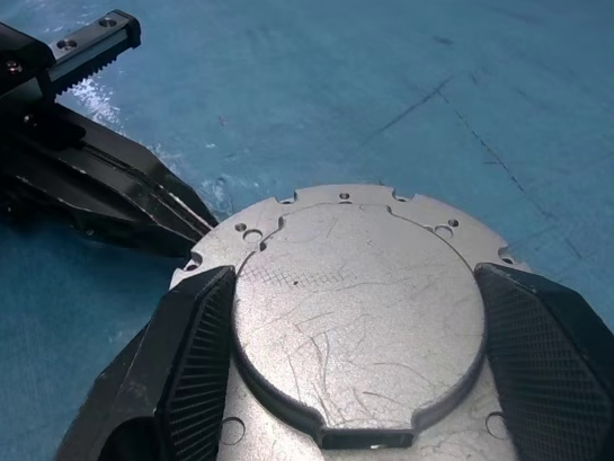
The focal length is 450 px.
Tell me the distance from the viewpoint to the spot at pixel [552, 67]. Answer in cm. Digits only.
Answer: 24.0
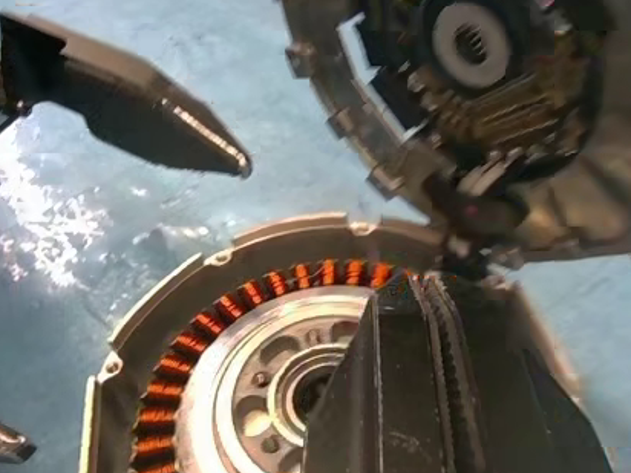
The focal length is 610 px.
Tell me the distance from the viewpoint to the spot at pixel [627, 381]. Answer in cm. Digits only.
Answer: 14.3
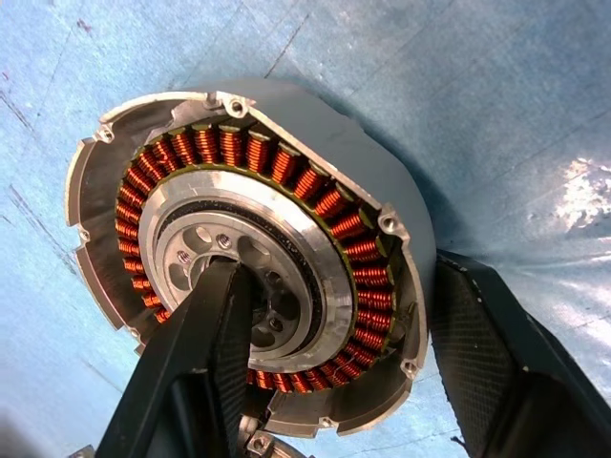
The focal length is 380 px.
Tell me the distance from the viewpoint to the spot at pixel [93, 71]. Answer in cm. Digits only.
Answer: 11.2
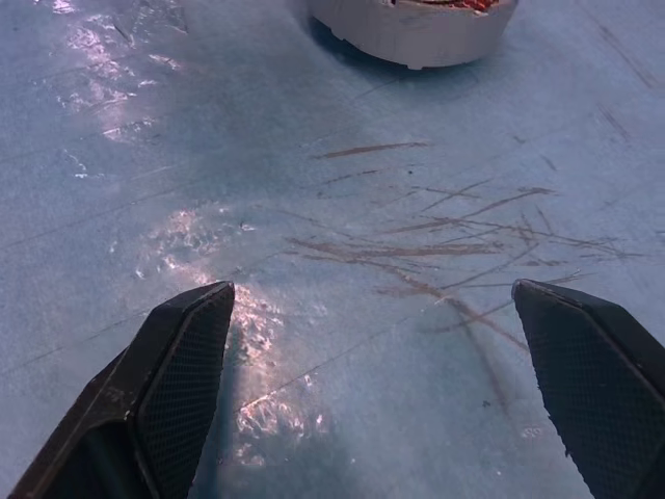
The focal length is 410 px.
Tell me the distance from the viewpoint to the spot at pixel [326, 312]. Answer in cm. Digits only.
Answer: 12.1
